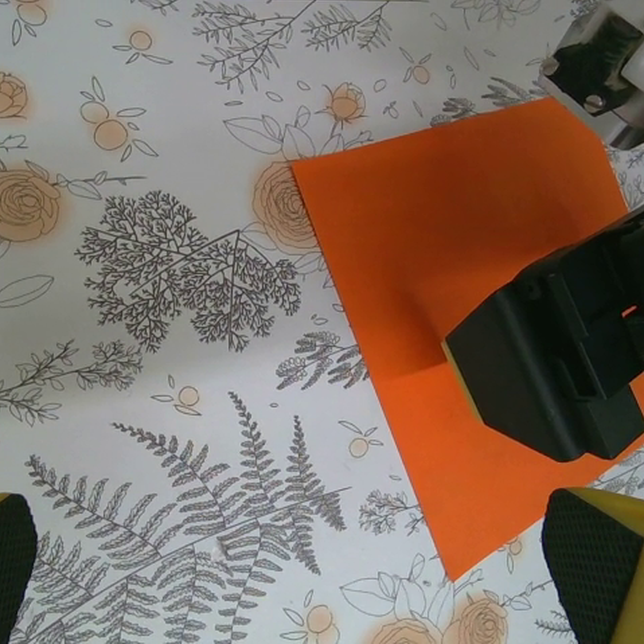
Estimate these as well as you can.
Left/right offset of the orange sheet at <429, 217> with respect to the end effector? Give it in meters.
0.068 m right
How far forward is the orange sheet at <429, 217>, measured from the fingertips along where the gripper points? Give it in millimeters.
roughly 172 mm
